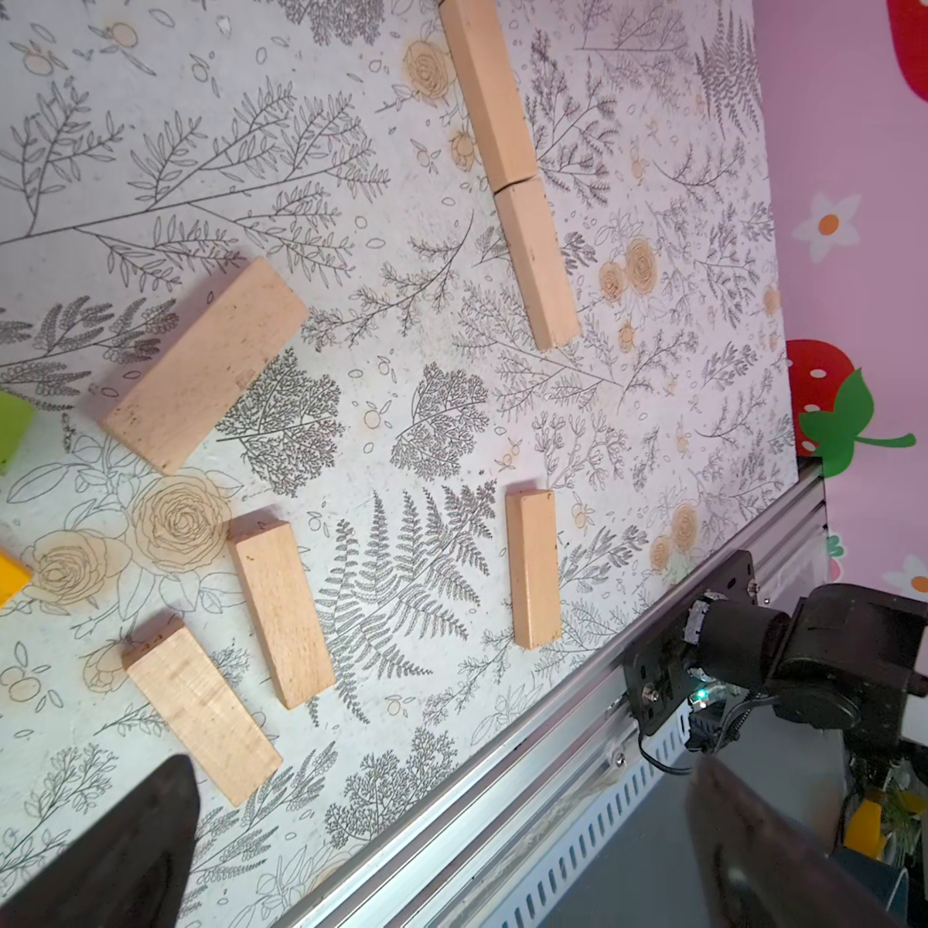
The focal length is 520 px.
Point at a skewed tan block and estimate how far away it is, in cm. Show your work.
Location: (211, 365)
Endpoints: (134, 451), (285, 283)
Apparent size = √((285 - 134)² + (451 - 283)²) = 226 px
Actual size ≈ 8.7 cm
Depth = focal length · actual size / apparent size = 520 · 8.7 / 226 = 20.0 cm
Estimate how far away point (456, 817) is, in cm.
30.3
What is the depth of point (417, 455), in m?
0.279
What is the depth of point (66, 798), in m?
0.192
